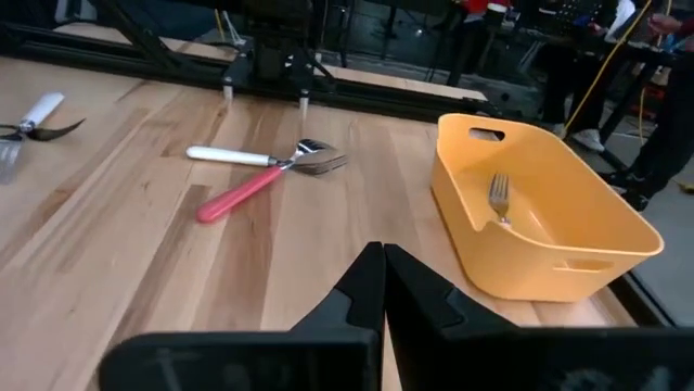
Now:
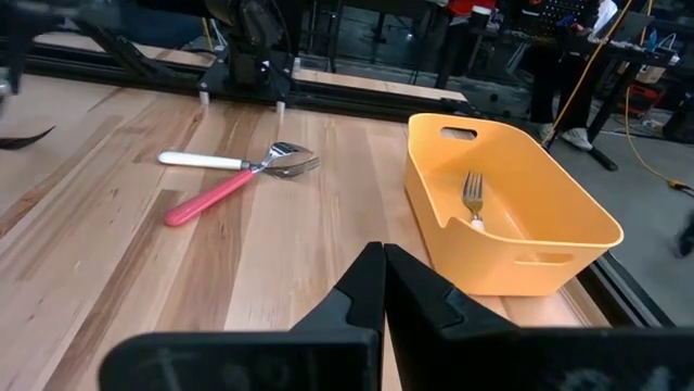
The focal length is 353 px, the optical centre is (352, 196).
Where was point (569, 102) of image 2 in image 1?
[583, 103]
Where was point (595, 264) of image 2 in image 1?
[626, 271]
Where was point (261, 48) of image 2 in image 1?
[287, 42]
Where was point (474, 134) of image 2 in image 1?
[501, 135]
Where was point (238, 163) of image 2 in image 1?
[264, 159]
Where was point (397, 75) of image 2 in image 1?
[408, 72]
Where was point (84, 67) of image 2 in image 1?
[109, 59]
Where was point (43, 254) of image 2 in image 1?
[80, 247]
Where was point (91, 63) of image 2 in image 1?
[117, 55]
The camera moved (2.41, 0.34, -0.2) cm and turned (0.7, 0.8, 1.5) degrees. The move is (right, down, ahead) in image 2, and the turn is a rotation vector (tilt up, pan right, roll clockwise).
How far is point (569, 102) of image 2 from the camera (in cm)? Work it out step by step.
In image 1: (583, 103)
Lens distortion: small
With the camera's turn undone = (583, 103) rotated by (-0.7, -0.8, -1.5) degrees = (573, 103)
Parallax in x = 573 − 569 = 4 px, too small to triangulate
Estimated depth ≈ 250.2 cm
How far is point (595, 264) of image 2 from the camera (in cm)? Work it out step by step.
In image 1: (626, 271)
Lens distortion: small
With the camera's turn undone = (626, 271) rotated by (-0.7, -0.8, -1.5) degrees = (621, 268)
Parallax in x = 621 − 595 = 26 px
Pixels from centre = 621 − 352 = 269 px
Depth = (focal length × move right − pixels from centre × move ahead) / parallax = (353 × 2.41 − 269 × (-0.2)) / 26 = (850.73 − (-53.8)) / 26 = 904.53 / 26 = 34.8 cm
